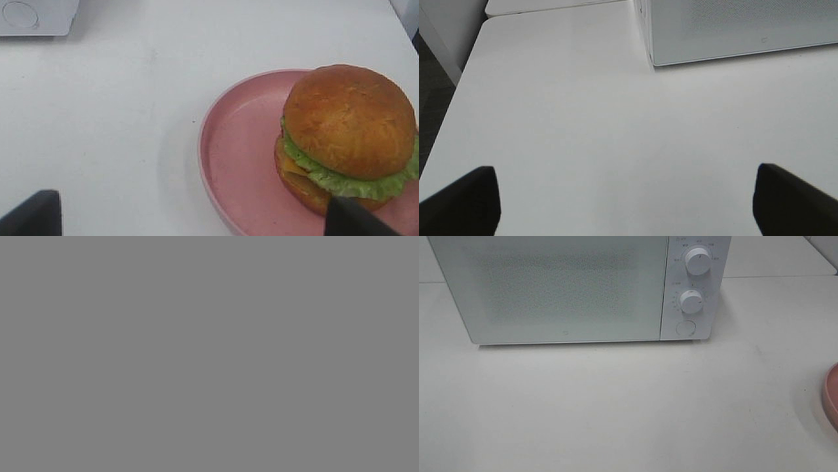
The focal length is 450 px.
**Question:** In which lateral direction, left or right, does the burger at (349, 137) sit relative to the gripper?
A. right
B. left
**Answer:** A.

**Question:** How far ahead, along the approach direction, is the pink plate at (243, 168) from the gripper fingers?
A. 27 centimeters
B. 40 centimeters
**Answer:** A.

**Question:** The pink plate at (243, 168): left or right of the hand?
A. left
B. right
**Answer:** B.

**Question:** Tool tip moves 29 centimeters along its heading. Still short of the burger at (349, 137) afterwards?
A. Yes
B. No
**Answer:** B.

